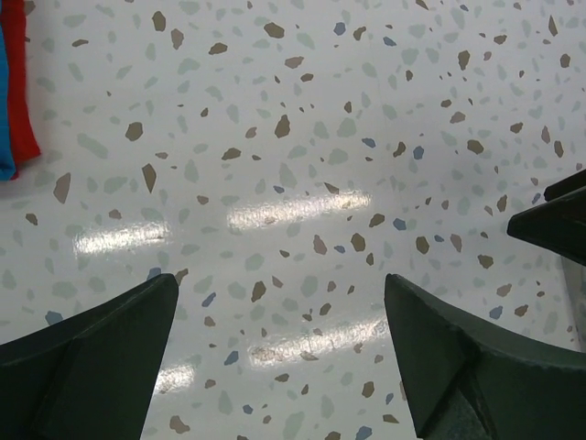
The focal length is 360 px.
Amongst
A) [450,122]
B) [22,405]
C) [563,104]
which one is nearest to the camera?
[22,405]

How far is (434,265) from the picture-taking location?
375 millimetres

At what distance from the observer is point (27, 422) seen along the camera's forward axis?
6.6 cm

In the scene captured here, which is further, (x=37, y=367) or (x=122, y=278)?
(x=122, y=278)

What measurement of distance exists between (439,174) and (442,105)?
7.8cm

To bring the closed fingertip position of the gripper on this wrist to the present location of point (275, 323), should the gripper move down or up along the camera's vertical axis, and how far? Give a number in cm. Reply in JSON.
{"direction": "down", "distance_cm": 7.1}

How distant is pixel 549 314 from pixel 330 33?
0.39m

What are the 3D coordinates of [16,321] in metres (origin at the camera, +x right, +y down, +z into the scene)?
(-0.238, 0.083, 0.298)

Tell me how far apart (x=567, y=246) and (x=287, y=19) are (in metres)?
0.32

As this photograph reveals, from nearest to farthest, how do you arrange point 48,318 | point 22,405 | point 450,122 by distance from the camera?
point 22,405
point 48,318
point 450,122

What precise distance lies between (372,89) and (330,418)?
336 mm

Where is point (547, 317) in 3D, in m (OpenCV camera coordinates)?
(0.279, 0.106, 0.396)

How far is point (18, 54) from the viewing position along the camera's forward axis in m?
0.31

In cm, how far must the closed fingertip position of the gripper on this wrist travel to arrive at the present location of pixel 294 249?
20.0

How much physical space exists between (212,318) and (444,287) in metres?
0.24

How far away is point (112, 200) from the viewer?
32.1 cm

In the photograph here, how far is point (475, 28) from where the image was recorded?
412 millimetres

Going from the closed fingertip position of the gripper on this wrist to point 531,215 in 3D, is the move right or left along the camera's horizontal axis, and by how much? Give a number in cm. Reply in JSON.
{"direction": "right", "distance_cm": 15.9}

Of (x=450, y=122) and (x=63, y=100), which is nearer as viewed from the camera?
(x=63, y=100)

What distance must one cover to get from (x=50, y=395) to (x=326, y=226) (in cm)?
29.7

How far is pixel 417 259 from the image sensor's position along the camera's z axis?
0.37m

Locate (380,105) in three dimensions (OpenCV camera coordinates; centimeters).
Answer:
(8.7, -12.5, 38.0)

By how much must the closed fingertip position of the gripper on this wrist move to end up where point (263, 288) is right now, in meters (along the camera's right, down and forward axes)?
(-0.026, 0.038, 0.191)

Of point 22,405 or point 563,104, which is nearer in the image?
point 22,405

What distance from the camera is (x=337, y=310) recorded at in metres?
0.35

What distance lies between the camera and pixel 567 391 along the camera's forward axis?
0.166 ft

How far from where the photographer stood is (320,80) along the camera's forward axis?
36.9 cm
